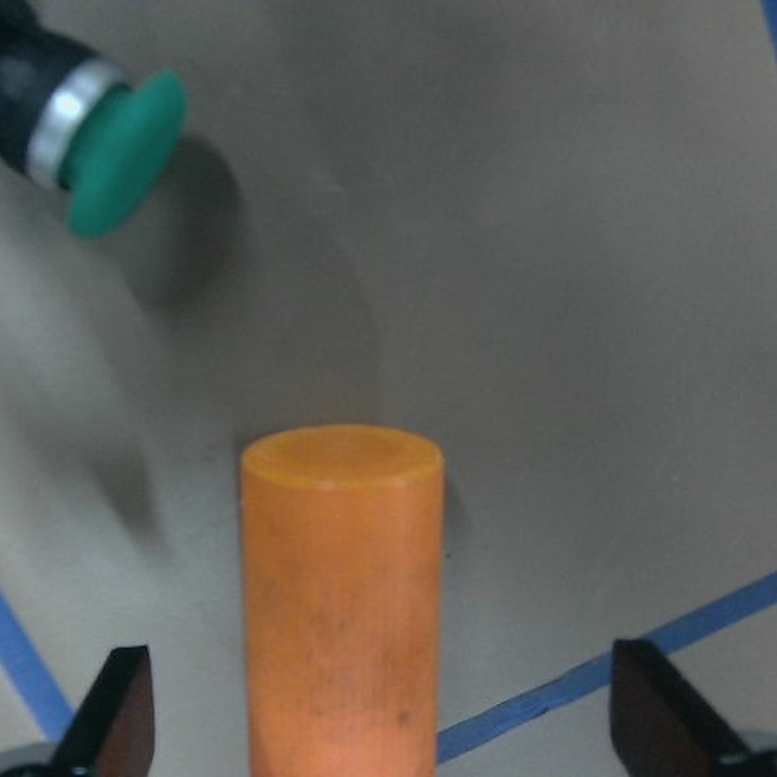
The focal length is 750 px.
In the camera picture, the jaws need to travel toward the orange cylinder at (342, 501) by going up.
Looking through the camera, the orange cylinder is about 15 cm away.
